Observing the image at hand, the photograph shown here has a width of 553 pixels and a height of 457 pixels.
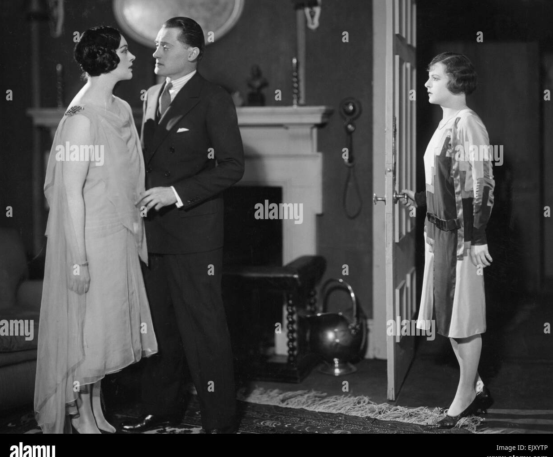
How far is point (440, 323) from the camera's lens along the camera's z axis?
2.91 m

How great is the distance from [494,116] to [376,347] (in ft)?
6.86

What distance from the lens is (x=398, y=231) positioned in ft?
10.7

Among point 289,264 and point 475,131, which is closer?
point 475,131

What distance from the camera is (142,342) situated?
2.82 m

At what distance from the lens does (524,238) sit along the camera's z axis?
5111 millimetres

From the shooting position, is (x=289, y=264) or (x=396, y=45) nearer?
(x=396, y=45)

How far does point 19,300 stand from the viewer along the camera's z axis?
337 cm

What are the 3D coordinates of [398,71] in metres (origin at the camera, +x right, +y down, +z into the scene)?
(0.59, -0.75, 3.22)

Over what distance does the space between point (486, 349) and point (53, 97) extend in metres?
2.97

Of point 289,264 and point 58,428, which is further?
point 289,264

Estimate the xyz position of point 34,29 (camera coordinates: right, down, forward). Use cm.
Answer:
(-138, -114, 383)

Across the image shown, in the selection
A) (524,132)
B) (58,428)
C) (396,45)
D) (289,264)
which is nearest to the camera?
(58,428)

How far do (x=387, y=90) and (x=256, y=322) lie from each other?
4.96ft

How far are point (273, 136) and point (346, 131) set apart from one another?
445mm

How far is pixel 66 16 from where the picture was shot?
389 cm

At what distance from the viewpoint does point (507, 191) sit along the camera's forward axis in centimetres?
480

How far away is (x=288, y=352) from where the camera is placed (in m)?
3.67

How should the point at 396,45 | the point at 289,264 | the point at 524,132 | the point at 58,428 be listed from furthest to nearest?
the point at 524,132
the point at 289,264
the point at 396,45
the point at 58,428

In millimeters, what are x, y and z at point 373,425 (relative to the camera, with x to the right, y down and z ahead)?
(435, 880, 2989)

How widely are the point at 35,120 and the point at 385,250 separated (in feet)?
7.38

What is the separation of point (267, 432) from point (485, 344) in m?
1.47

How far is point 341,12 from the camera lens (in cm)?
400
